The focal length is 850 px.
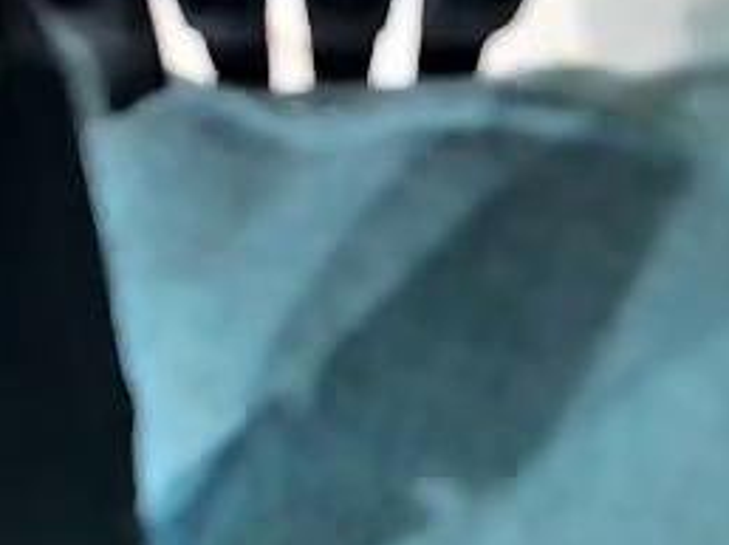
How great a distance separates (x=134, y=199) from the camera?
0.104 m

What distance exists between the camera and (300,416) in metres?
0.086

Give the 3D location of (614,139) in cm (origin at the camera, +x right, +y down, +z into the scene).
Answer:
(2.8, -1.5, 9.7)

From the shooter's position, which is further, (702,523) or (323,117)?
(323,117)

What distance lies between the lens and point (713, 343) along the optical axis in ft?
0.274

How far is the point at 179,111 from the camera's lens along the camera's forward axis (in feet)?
0.367

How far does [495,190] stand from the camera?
0.094 meters

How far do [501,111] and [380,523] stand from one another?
4.7 centimetres

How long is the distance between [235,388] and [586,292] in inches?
1.45

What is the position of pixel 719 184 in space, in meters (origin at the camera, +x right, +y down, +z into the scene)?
(0.038, -0.010, 0.092)

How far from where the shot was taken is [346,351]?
88 millimetres

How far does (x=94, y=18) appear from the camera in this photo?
112mm

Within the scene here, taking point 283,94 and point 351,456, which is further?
point 283,94

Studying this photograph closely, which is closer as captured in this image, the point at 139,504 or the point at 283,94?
the point at 139,504

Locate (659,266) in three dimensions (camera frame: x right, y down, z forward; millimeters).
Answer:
(30, -1, 89)

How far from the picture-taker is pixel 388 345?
0.088 metres

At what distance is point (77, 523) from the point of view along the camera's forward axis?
0.070 meters

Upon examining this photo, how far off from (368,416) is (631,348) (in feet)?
0.086

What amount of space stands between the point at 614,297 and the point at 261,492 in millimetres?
40

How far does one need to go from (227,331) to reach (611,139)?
48 millimetres
